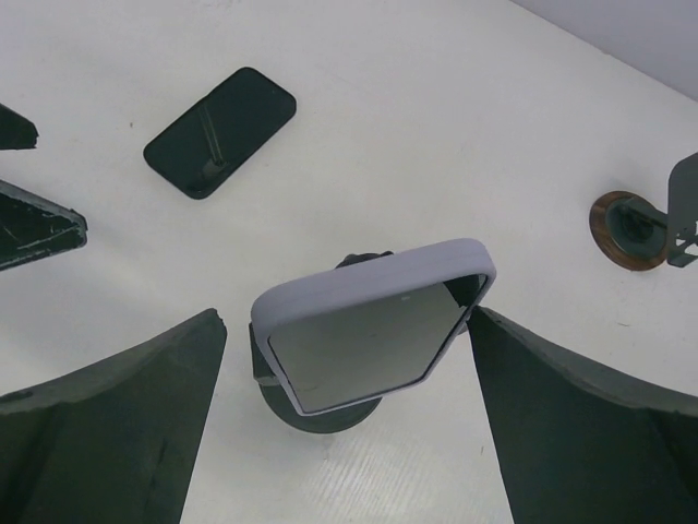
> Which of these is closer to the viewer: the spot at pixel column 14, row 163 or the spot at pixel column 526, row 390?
the spot at pixel column 526, row 390
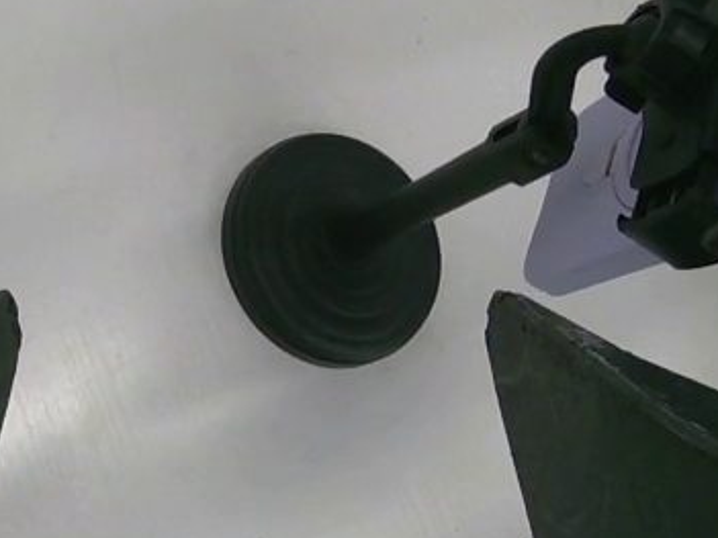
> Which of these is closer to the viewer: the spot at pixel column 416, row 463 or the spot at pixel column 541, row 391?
the spot at pixel column 541, row 391
